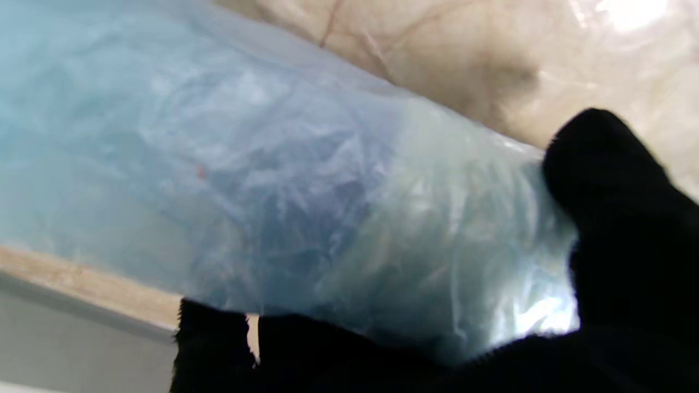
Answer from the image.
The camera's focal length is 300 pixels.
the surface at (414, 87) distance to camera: 10.7 cm.
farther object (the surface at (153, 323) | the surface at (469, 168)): The surface at (153, 323).
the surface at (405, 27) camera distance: 9.2 cm.
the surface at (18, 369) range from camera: 25.6 cm.
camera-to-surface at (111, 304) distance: 31.6 cm.
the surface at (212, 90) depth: 7.6 cm.
